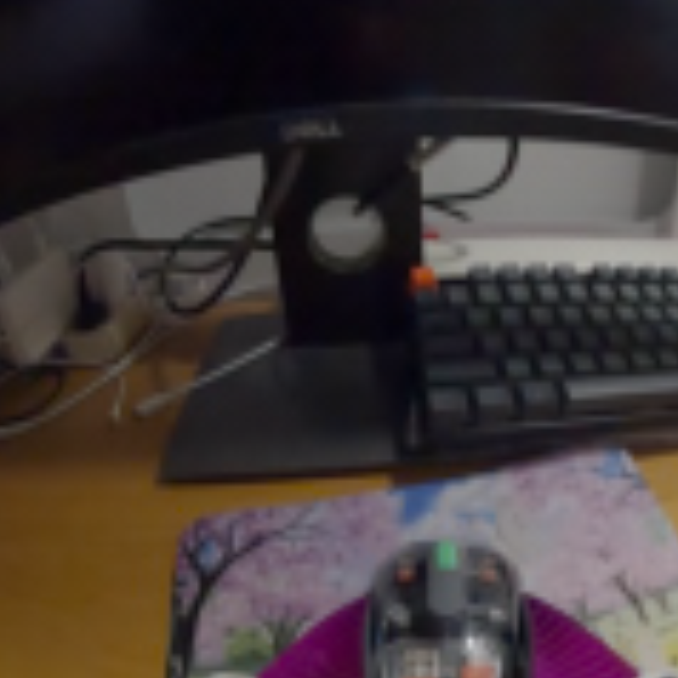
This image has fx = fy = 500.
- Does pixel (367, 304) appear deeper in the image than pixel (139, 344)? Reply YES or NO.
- NO.
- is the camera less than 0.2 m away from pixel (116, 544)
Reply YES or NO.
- NO.
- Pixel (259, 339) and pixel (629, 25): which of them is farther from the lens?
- Pixel (259, 339).
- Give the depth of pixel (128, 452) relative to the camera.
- 0.326 m.
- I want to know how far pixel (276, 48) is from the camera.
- 0.195 m.
